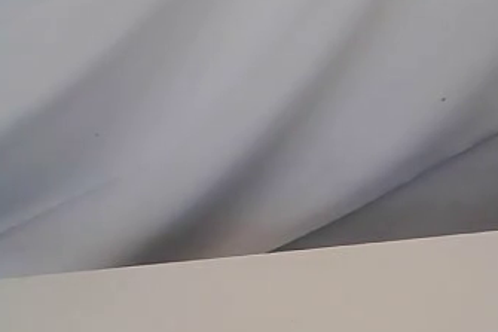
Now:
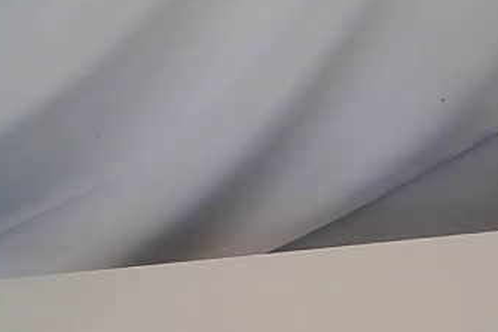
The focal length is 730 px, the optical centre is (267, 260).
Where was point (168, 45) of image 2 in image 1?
[168, 44]
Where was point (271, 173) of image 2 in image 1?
[271, 173]
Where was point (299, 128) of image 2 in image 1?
[299, 128]
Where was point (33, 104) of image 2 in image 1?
[33, 104]
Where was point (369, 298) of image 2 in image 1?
[370, 298]
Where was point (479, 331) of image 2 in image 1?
[480, 331]
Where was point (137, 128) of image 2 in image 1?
[137, 128]
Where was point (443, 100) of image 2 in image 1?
[444, 100]
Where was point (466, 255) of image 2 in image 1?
[466, 255]
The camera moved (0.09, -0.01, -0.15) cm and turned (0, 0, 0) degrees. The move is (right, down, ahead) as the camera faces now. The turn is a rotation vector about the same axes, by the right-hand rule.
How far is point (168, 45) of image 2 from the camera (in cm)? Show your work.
Same point in image 1: (168, 44)
Lens distortion: small
Corrected for the turn = (168, 44) rotated by (0, 0, 0) degrees = (168, 44)
Shift in y = 44 - 45 = -1 px, too small to triangulate
Depth by eye ≈ 81.3 cm
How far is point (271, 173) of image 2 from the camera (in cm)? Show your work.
Same point in image 1: (271, 173)
Lens distortion: small
Corrected for the turn = (271, 173) rotated by (0, 0, 0) degrees = (271, 173)
Shift in x = 271 - 271 = 0 px, too small to triangulate
Depth by eye ≈ 91.9 cm
